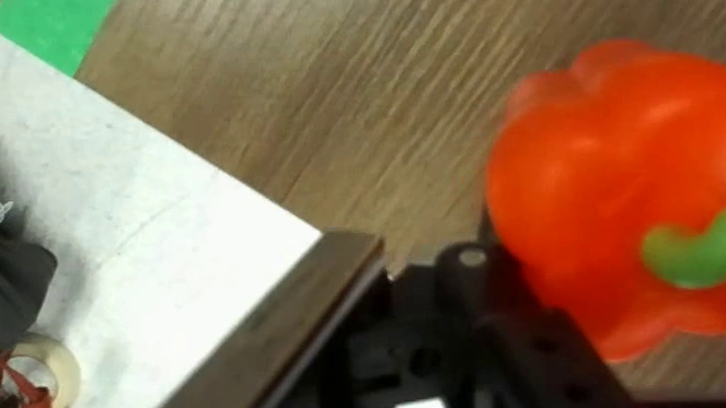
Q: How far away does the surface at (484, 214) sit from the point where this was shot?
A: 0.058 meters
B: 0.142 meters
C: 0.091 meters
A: B
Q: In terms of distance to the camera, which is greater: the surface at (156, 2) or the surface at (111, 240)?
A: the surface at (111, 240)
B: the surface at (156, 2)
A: A
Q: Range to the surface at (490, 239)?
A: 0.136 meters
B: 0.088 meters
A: A
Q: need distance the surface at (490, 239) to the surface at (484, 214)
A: 0.007 meters
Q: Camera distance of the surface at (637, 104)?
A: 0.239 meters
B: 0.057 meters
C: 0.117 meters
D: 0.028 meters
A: C
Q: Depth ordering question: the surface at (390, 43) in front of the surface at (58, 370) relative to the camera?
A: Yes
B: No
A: A
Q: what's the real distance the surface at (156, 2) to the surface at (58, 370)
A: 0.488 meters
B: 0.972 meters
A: B
